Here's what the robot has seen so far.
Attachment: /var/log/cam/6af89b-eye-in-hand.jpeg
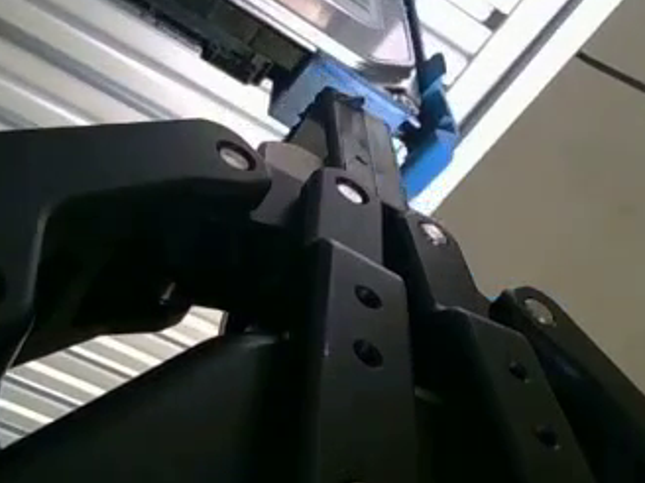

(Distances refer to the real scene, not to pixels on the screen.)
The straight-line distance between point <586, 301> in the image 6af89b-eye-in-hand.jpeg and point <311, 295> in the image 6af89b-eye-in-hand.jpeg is 148.0 cm.
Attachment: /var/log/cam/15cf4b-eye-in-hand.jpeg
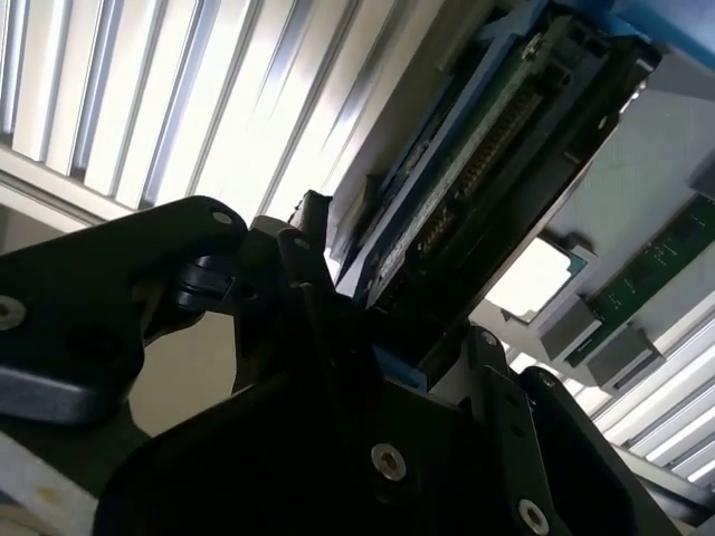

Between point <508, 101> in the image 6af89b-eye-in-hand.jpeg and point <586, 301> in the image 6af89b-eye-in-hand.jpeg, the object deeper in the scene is point <586, 301> in the image 6af89b-eye-in-hand.jpeg.
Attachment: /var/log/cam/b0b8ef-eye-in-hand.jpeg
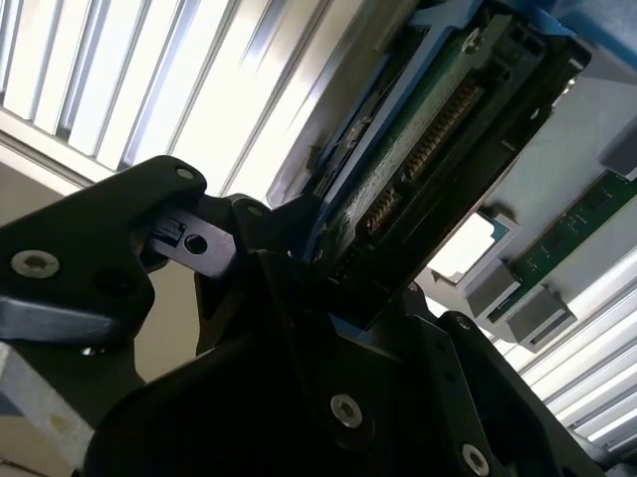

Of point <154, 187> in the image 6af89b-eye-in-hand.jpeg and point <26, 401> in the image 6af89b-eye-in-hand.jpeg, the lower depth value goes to point <154, 187> in the image 6af89b-eye-in-hand.jpeg.
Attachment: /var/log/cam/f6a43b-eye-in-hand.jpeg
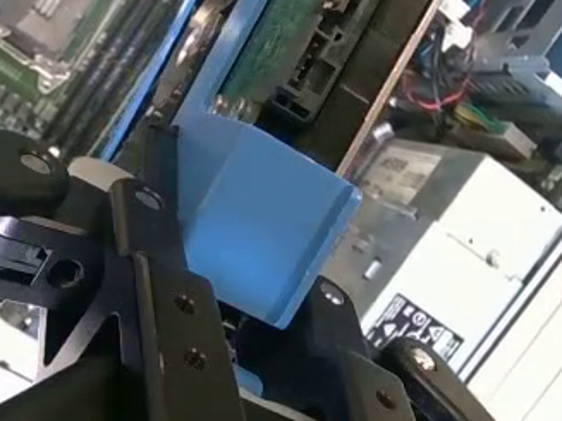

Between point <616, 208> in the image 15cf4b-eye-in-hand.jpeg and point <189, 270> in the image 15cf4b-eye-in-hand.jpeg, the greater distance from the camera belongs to point <616, 208> in the image 15cf4b-eye-in-hand.jpeg.
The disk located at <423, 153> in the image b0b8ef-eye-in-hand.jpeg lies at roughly 9.1 cm from the camera.
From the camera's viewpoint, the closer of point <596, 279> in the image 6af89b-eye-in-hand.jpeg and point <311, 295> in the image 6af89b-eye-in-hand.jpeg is point <311, 295> in the image 6af89b-eye-in-hand.jpeg.
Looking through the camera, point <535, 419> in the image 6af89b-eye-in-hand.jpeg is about 9.0 cm away.
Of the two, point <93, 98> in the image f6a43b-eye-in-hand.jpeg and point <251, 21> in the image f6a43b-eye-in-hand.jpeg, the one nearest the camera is point <251, 21> in the image f6a43b-eye-in-hand.jpeg.
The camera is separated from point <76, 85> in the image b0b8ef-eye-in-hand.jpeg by 22.5 cm.
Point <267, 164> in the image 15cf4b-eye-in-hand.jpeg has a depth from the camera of 23.3 cm.
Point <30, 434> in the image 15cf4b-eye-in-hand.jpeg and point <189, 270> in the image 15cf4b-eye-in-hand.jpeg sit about 4.6 cm from each other.
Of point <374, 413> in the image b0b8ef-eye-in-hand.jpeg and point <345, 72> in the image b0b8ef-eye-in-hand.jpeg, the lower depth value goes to point <374, 413> in the image b0b8ef-eye-in-hand.jpeg.
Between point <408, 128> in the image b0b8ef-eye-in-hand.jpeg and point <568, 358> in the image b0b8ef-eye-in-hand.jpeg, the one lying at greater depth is point <568, 358> in the image b0b8ef-eye-in-hand.jpeg.
